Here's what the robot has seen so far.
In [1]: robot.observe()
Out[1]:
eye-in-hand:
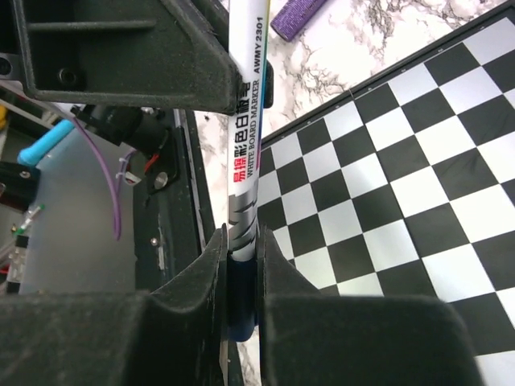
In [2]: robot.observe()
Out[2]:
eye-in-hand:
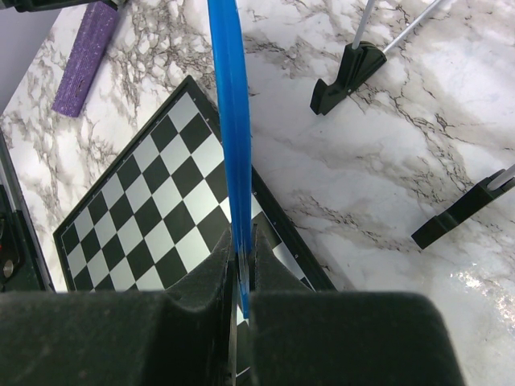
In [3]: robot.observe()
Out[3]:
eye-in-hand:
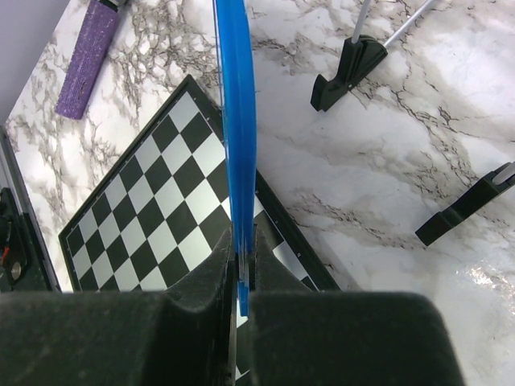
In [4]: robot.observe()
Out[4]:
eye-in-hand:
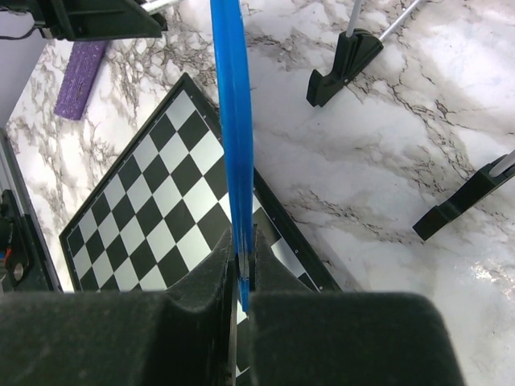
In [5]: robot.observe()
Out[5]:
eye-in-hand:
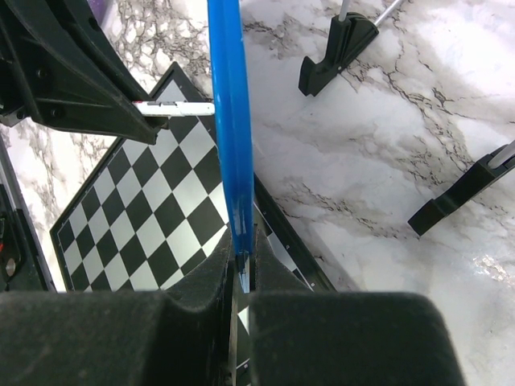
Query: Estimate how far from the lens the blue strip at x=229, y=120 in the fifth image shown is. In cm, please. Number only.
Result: 8.2
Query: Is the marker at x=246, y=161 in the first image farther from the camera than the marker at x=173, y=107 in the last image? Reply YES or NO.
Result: NO
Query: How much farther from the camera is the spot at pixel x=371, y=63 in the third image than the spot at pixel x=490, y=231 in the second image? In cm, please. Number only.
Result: 4.5
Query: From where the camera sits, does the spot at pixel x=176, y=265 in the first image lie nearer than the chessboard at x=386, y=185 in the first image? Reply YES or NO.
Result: NO
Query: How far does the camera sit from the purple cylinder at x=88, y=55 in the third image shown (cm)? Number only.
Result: 48.8
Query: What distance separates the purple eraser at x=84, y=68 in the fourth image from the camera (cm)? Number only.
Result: 49.5
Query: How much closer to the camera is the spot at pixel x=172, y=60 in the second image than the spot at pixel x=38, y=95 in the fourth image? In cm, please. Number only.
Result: 20.2
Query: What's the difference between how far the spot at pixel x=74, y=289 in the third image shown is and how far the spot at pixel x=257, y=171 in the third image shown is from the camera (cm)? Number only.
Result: 12.2
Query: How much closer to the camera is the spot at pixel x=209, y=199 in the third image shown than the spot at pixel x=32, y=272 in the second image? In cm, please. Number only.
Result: 18.0
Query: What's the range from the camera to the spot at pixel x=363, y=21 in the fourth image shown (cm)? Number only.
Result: 28.4
